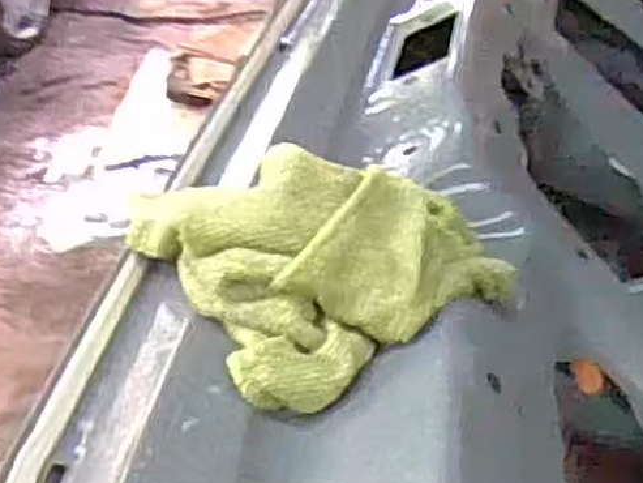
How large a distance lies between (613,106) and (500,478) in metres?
0.554

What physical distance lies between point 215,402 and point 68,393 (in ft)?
0.160

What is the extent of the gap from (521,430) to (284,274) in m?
0.098

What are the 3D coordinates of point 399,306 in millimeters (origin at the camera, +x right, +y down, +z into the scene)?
(28, 23, 342)

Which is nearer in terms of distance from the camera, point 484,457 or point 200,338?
point 484,457

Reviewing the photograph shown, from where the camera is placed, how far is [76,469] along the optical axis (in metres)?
0.294

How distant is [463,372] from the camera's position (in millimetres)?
325

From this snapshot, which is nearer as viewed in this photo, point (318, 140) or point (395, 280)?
point (395, 280)

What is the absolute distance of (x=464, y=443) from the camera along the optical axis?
0.999 feet

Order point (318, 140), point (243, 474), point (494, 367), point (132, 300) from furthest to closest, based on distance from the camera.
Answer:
point (318, 140) > point (132, 300) > point (494, 367) > point (243, 474)

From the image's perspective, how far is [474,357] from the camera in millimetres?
334

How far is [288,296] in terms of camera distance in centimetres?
33.9

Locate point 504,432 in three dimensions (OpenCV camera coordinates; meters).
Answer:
(0.061, 0.064, 0.323)

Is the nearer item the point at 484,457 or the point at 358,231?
the point at 484,457

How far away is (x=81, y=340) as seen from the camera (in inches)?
13.72

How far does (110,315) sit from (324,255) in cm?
8.9

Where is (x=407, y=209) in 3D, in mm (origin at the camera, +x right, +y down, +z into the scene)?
(33, -12, 368)

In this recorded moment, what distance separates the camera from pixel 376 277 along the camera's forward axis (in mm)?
343

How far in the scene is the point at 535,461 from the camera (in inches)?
12.88

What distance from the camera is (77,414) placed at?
1.051ft

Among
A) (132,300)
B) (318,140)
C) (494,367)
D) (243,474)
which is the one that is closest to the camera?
(243,474)

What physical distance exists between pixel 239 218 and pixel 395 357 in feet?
0.241
